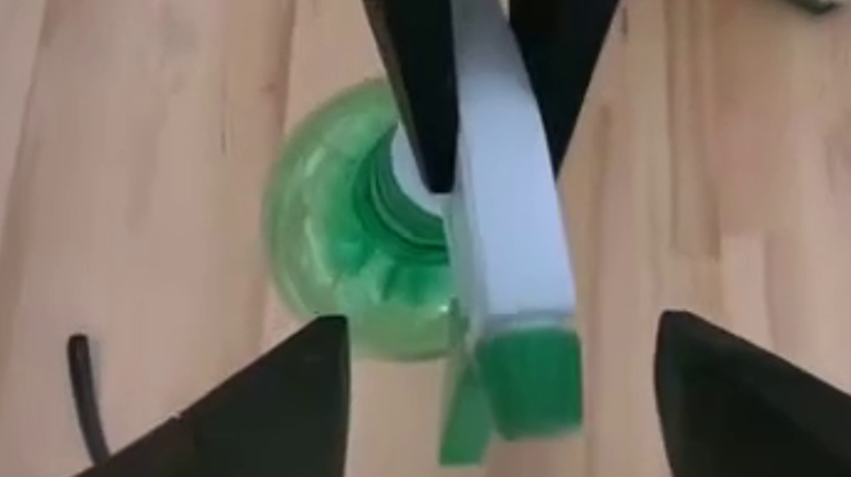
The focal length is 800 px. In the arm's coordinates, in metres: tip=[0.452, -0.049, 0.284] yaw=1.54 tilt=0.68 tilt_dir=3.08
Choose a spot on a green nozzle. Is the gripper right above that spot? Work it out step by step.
Green nozzle: at (528, 376)
Spot straight below the gripper: (505, 348)
Error right in the picture ≈ 0.003 m
Error up in the picture ≈ -0.004 m
Picture right, in the arm's axes = (cos(yaw), sin(yaw)) = (cos(1.54), sin(1.54)) = (0.031, 1.000)
Picture up, in the arm's axes = (-sin(yaw), cos(yaw)) = (-1.000, 0.031)
Move = error right × picture right + error up × picture up = 0.003 × (0.031, 1.000) + (-0.004) × (-1.000, 0.031) = (0.004, 0.003) m
Goal = tip + move = (0.452, -0.049) + (0.004, 0.003) = (0.456, -0.046) m
Distance to move = √(0.004² + 0.003²) = 0.005 m
Lined up (within 0.02 m)? 0.005 < 0.02, so yes
